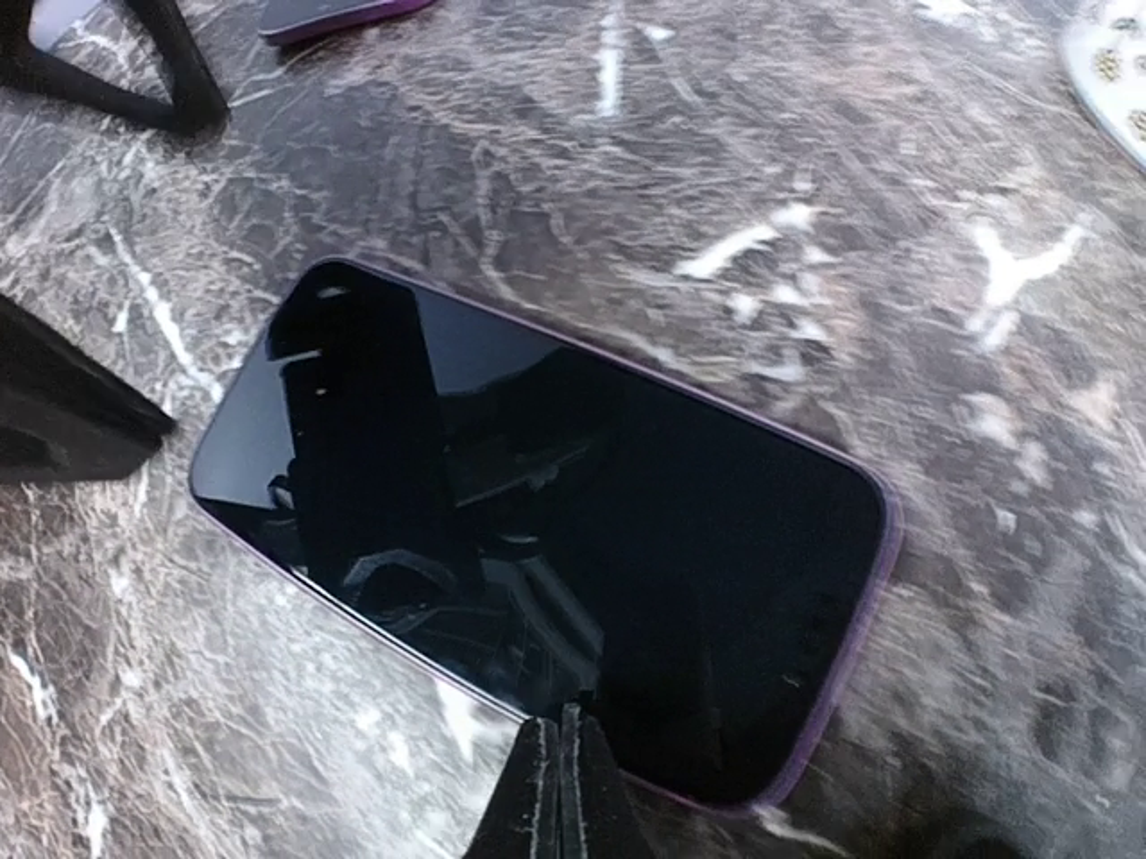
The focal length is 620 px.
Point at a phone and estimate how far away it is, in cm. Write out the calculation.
Position in the image: (555, 523)
Edges: (466, 688), (613, 356)
Apparent size = √((613 - 466)² + (688 - 356)²) = 363 px
True size ≈ 7.5 cm
Distance from the camera = focal length · true size / apparent size = 620 · 7.5 / 363 = 12.8 cm
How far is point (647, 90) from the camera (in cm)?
15.2
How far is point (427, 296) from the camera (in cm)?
14.0
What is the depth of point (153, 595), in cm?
13.0
